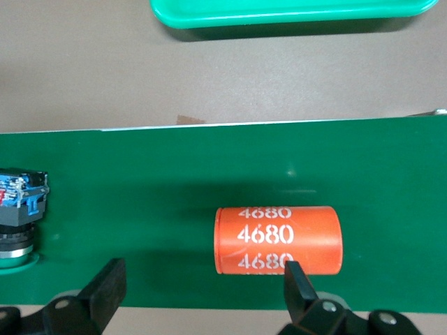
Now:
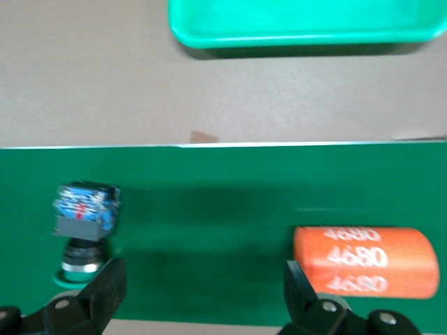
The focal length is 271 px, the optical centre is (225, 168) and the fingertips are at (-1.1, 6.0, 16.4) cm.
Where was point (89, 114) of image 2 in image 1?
[71, 101]
